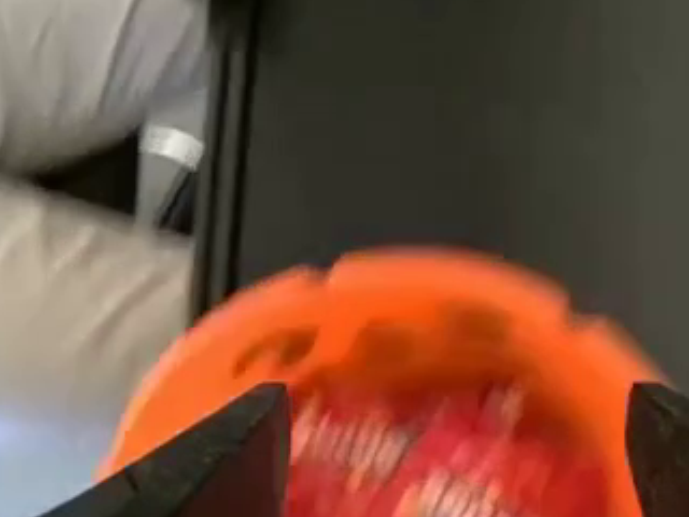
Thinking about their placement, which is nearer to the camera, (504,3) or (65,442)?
(504,3)

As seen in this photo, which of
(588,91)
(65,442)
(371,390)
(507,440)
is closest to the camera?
(507,440)

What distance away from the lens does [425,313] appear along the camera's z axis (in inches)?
8.77

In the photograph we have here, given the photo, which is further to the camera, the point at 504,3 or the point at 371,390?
the point at 504,3

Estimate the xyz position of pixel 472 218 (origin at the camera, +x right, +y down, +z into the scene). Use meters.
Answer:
(0.059, -0.018, 0.319)

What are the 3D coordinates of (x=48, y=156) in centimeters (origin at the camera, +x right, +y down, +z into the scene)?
(-27.1, -9.3, 67.1)

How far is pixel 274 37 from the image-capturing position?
367 mm

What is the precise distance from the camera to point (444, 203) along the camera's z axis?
32.4cm

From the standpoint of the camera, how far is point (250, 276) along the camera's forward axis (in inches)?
13.48

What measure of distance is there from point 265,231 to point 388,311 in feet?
0.450

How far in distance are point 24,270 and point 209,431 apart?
1.721ft

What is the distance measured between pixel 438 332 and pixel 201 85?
515 mm

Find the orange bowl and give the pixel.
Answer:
(229, 380)

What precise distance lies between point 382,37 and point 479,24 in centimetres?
4.8

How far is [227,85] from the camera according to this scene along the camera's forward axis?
368 millimetres

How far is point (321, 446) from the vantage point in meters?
0.258

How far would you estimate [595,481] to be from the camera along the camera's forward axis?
0.793 feet

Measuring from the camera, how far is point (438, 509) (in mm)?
234
